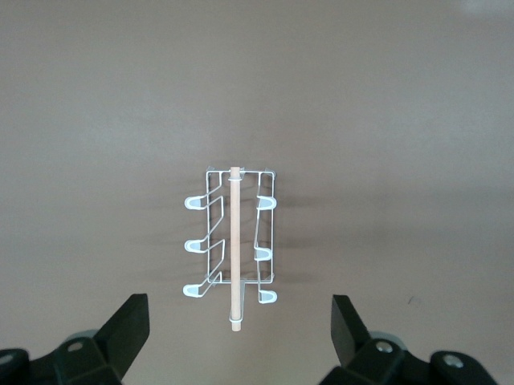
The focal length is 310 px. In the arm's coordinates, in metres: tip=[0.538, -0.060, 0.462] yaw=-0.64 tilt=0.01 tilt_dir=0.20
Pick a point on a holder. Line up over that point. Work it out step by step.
Holder: pixel (232, 241)
Spot straight below the gripper: (253, 208)
Error right in the image ~ -0.028 m
Error up in the image ~ -0.026 m
Image right, in the arm's axes = (cos(yaw), sin(yaw)) = (cos(-0.64), sin(-0.64)) = (0.802, -0.597)
Image up, in the arm's axes = (-sin(yaw), cos(yaw)) = (0.597, 0.802)
Move = error right * image right + error up * image up = -0.028 * (0.802, -0.597) + (-0.026) * (0.597, 0.802) = (-0.038, -0.004) m
Target = tip + move = (0.538, -0.060) + (-0.038, -0.004) = (0.500, -0.064) m
Length of the move = sqrt((-0.038)**2 + (-0.004)**2) = 0.038 m
Already lined up (within 0.02 m)? 0.038 >= 0.02, so no
